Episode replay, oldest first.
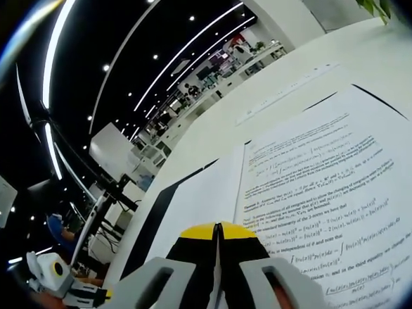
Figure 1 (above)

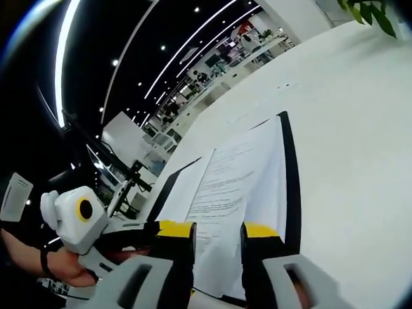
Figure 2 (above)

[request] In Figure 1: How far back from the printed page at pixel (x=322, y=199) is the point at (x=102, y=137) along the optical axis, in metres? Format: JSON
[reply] {"estimate_m": 3.79}
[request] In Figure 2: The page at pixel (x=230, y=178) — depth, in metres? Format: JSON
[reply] {"estimate_m": 0.24}
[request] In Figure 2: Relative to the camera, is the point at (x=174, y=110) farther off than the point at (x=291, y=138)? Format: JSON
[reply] {"estimate": true}
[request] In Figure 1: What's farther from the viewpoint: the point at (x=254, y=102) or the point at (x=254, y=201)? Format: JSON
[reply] {"estimate": "point at (x=254, y=102)"}
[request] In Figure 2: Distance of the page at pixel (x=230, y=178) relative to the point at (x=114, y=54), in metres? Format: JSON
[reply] {"estimate_m": 3.53}
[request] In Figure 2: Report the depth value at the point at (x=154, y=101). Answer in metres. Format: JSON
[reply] {"estimate_m": 5.35}
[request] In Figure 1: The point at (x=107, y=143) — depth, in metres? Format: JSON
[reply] {"estimate_m": 3.87}
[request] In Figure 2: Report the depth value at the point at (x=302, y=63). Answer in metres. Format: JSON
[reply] {"estimate_m": 0.36}
